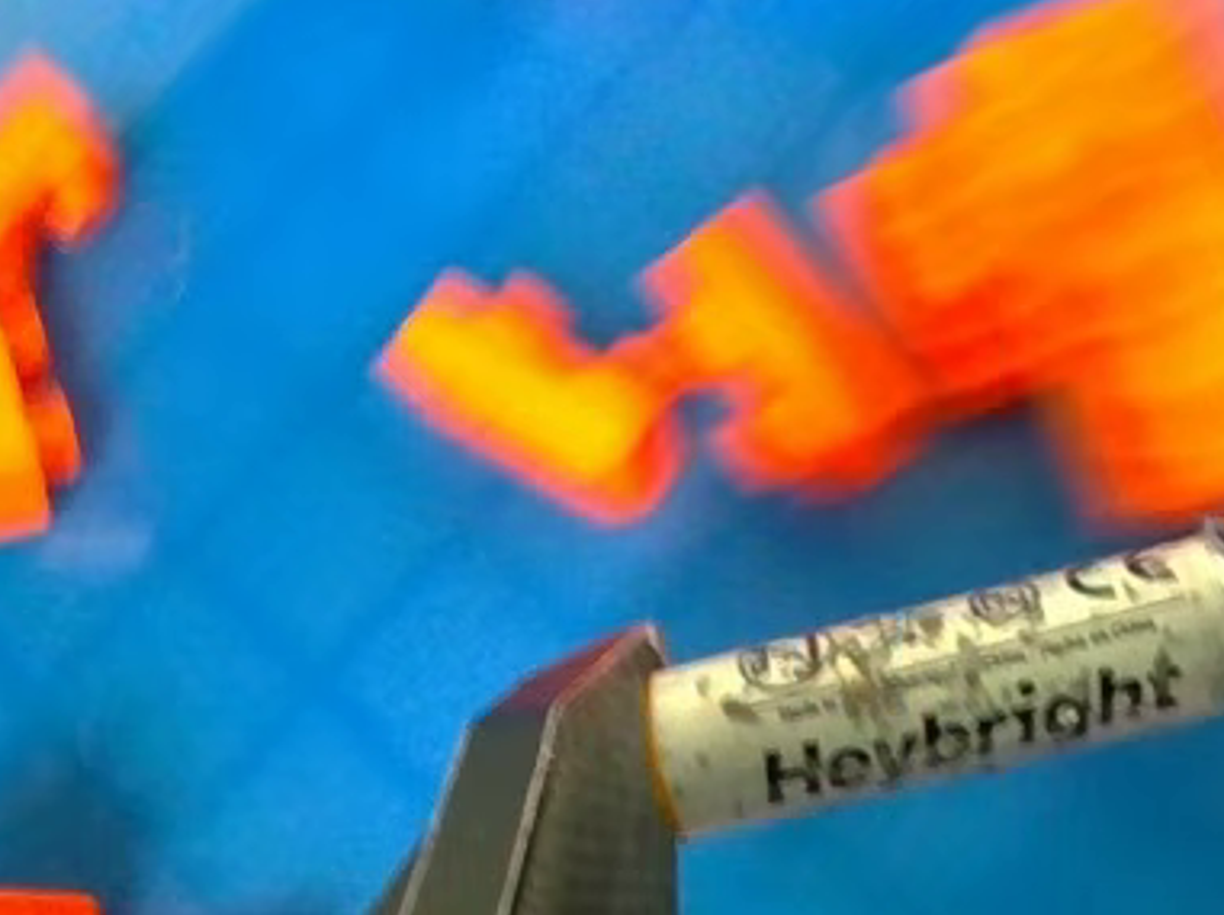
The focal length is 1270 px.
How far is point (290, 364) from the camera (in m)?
0.182
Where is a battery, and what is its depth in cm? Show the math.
Position in the image: (949, 682)
Endpoints: (931, 603), (971, 771)
Size in the image = sqrt((971 - 931)**2 + (771 - 603)**2) = 173 px
Actual size ~ 1.3 cm
Distance = focal length * actual size / size in the image = 1270 * 1.3 / 173 = 9.5 cm
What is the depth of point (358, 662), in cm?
16.7
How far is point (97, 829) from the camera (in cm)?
16.8
